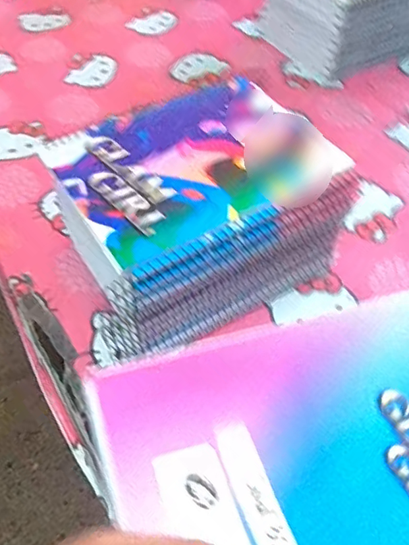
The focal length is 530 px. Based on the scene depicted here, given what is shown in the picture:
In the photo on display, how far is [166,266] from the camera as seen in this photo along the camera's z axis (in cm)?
34.8

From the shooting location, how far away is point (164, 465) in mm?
204

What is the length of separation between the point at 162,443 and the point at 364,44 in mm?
633

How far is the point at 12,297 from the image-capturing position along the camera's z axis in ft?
1.540

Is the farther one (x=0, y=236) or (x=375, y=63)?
(x=375, y=63)

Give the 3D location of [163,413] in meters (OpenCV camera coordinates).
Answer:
(-0.017, 0.057, 0.216)

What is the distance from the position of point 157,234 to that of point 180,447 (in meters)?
0.175

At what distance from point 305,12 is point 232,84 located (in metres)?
0.276

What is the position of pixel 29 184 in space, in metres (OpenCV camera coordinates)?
(-0.188, -0.095, 0.565)

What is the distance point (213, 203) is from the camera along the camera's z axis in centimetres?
37.1

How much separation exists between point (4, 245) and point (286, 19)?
1.614 ft

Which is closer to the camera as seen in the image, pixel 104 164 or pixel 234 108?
pixel 104 164

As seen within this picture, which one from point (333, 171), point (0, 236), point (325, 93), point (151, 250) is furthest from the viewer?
point (325, 93)

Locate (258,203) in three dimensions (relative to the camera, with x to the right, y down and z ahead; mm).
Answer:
(38, -49, 375)

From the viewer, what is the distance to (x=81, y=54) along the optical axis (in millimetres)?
736

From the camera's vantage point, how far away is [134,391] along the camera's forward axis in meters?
0.223

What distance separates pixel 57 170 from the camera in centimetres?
39.8

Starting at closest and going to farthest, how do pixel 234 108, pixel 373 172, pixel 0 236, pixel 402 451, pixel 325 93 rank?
pixel 402 451 → pixel 234 108 → pixel 0 236 → pixel 373 172 → pixel 325 93

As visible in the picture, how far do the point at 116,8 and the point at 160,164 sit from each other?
563 mm

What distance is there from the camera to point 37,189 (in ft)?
1.836

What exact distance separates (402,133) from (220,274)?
37.0cm

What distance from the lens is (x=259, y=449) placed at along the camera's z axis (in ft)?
0.721

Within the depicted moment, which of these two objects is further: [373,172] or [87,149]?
[373,172]
